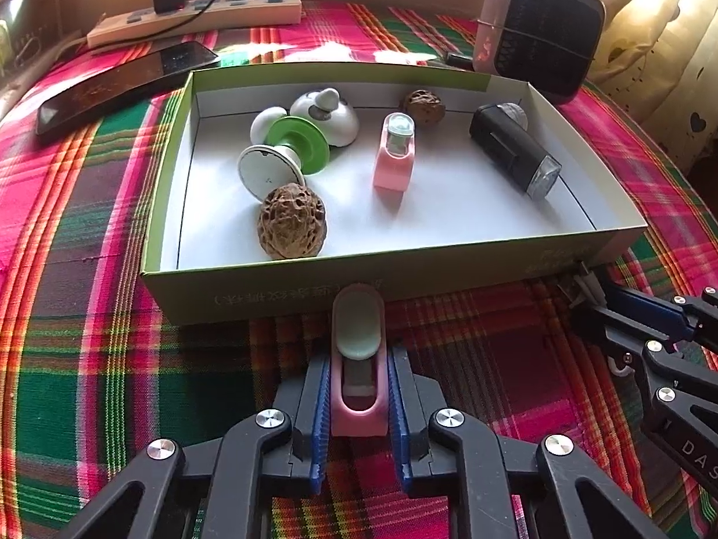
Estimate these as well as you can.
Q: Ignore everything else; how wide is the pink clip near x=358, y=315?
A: 17 millimeters
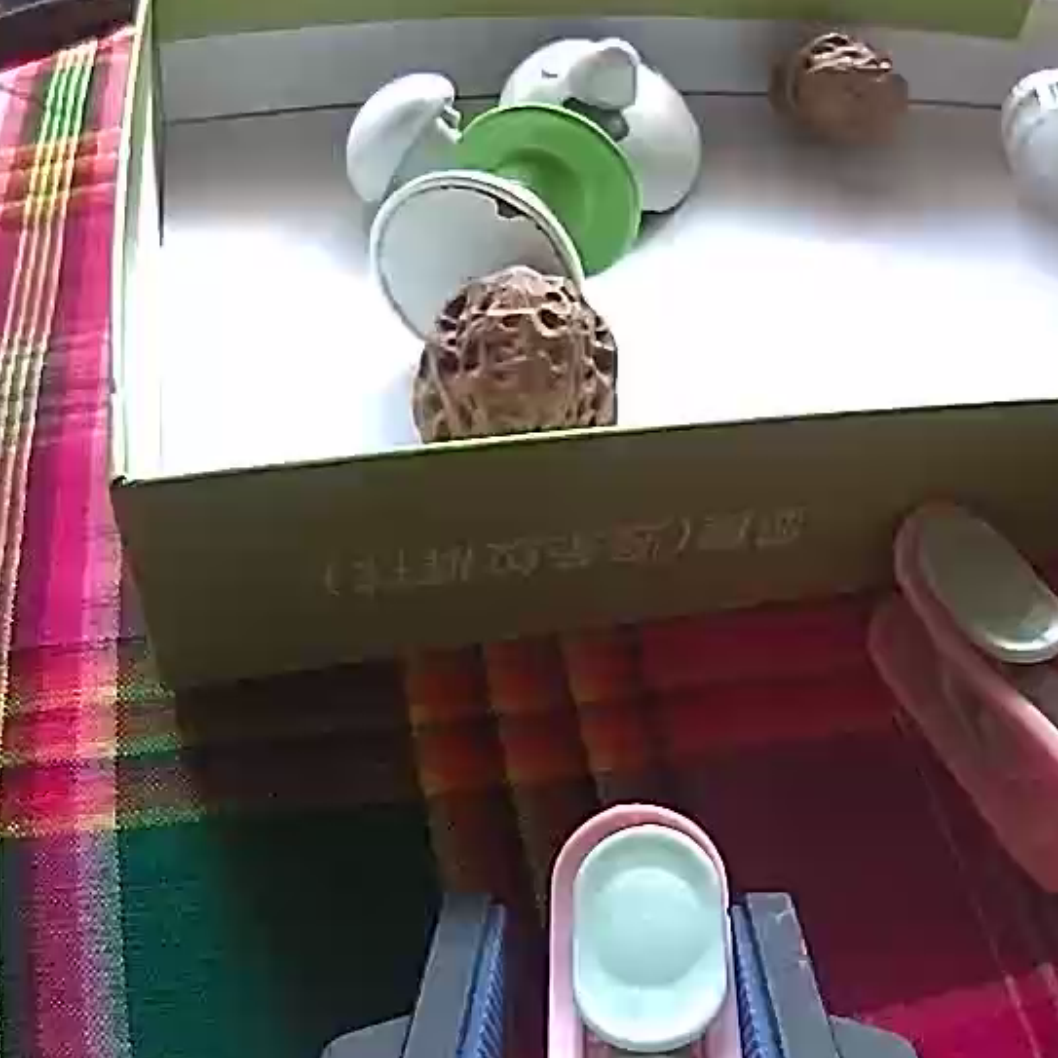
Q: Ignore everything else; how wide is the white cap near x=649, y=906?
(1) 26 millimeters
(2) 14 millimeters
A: (2)
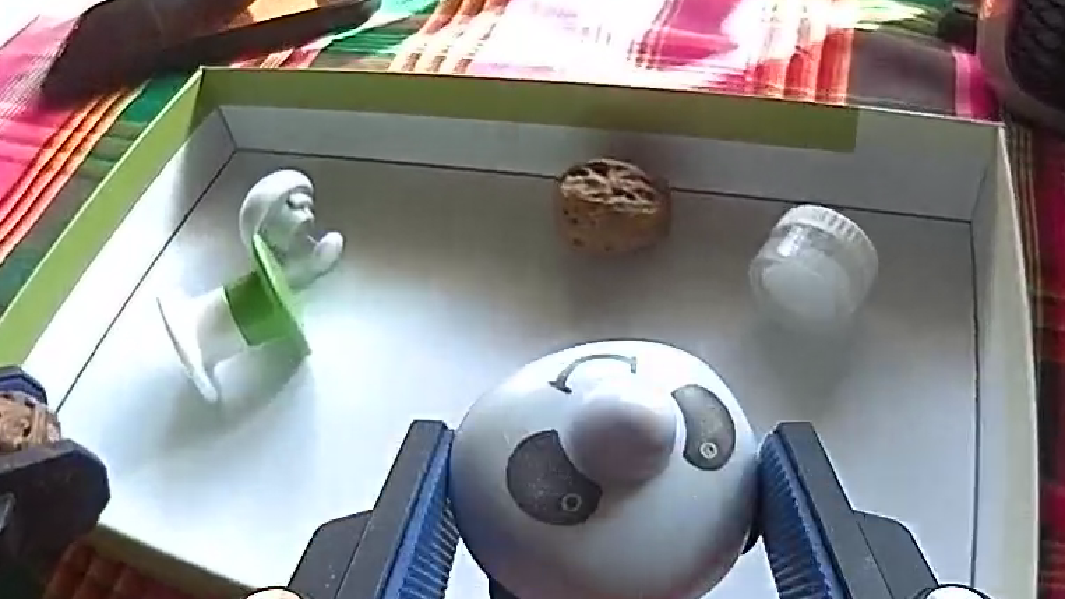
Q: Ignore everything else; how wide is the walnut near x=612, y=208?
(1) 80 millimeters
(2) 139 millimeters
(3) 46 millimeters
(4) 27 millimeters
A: (4)
